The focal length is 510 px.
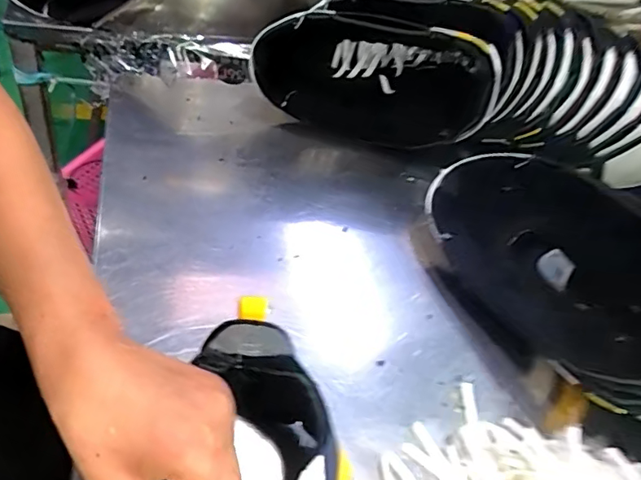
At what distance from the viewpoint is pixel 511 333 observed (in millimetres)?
454

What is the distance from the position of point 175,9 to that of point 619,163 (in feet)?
1.64

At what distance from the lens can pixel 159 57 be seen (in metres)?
0.57

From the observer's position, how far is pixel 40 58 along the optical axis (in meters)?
0.57

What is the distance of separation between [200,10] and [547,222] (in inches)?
16.77

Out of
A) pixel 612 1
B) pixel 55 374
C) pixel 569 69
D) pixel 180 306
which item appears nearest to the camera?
pixel 55 374

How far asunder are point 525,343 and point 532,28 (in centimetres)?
29.0

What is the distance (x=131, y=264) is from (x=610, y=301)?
1.376ft

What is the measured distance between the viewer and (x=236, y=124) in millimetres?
543

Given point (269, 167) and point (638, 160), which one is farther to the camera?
point (638, 160)

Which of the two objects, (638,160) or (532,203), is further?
(638,160)

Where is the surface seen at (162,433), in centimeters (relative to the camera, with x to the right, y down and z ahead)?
(-7.0, 8.5, 21.6)

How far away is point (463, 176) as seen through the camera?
498 millimetres

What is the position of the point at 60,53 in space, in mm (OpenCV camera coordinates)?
(-320, -230, 567)

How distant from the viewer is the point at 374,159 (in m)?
0.56

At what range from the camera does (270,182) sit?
0.49 m

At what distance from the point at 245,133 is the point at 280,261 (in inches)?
6.66

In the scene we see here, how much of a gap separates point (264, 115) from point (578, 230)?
31.7 centimetres

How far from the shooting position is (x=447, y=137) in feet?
1.78

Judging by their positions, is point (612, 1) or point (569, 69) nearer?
point (569, 69)

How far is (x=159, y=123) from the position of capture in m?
0.53

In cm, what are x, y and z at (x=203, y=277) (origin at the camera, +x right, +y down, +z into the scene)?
(-10.7, 3.3, 44.2)

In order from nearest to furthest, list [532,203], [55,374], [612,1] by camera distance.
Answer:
1. [55,374]
2. [532,203]
3. [612,1]
